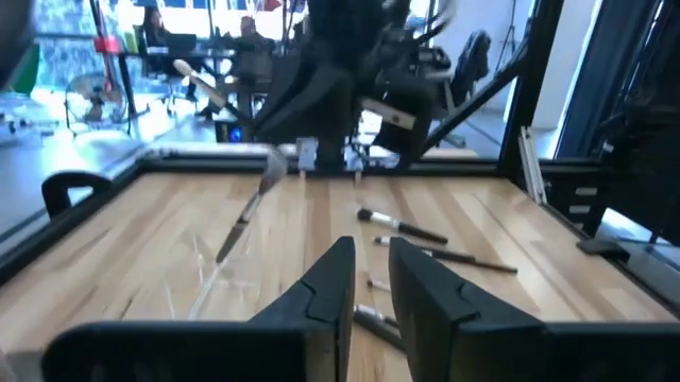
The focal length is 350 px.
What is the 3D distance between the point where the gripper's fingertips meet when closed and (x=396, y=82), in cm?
16.9

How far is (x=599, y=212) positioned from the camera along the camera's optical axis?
72.4 centimetres

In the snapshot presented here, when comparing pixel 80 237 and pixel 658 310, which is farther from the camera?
pixel 80 237

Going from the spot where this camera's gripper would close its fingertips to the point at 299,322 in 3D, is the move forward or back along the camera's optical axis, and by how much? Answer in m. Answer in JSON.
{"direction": "back", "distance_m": 0.054}

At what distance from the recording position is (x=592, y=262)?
1.453ft

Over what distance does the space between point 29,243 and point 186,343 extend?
20.66 inches

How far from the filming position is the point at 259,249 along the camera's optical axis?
0.443 meters

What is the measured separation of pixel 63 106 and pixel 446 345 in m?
4.558

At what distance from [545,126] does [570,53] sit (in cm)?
69.6

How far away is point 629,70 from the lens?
2.210 meters

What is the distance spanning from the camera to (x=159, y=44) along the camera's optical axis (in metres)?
3.379

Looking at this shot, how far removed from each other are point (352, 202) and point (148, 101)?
3867mm

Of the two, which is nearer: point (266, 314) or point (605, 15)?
point (266, 314)

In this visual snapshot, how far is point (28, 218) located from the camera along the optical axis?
2.031m

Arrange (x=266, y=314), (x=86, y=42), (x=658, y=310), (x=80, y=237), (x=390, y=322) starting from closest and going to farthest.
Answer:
(x=266, y=314) < (x=390, y=322) < (x=658, y=310) < (x=80, y=237) < (x=86, y=42)

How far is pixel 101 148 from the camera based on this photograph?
315.6 centimetres

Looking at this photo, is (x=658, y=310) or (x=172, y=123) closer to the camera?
(x=658, y=310)

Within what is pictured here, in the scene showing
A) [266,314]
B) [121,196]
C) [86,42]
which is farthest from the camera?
[86,42]

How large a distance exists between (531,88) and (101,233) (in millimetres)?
725

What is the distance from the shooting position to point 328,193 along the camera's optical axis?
601mm

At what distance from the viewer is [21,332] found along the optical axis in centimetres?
31.3

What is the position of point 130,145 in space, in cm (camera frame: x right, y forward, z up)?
(-201.4, 324.2, 46.0)

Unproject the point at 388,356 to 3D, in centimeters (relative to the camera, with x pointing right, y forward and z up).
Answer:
(4.1, 30.5, -14.4)

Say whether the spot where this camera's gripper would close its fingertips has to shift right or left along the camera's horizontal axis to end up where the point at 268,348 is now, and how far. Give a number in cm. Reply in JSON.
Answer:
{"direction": "left", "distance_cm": 1.8}

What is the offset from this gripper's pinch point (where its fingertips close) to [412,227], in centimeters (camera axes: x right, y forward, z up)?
(9.1, 38.3, -2.9)

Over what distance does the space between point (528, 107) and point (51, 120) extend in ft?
14.419

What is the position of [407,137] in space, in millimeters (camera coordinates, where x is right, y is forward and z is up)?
(49, 257, 43)
